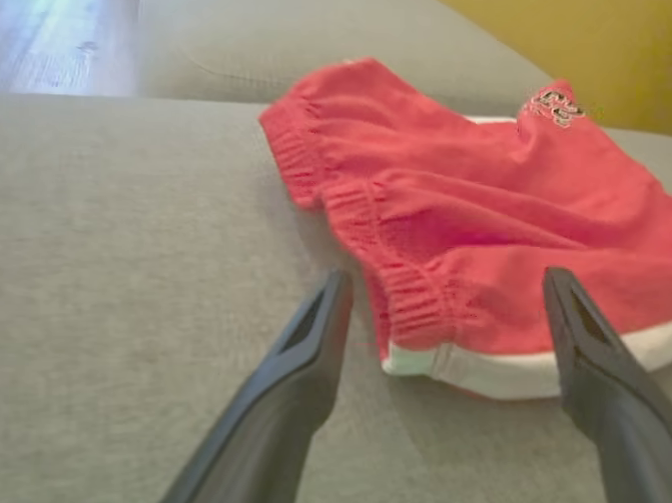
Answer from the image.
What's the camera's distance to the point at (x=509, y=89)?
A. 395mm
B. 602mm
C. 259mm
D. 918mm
B. 602mm

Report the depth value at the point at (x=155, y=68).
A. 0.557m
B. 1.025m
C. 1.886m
A. 0.557m

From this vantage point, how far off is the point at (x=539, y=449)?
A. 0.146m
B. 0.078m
A. 0.146m

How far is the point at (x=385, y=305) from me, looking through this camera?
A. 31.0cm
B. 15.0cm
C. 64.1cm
B. 15.0cm

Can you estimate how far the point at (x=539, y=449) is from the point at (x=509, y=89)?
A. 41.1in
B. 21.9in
B. 21.9in

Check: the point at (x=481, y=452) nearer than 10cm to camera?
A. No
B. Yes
A. No

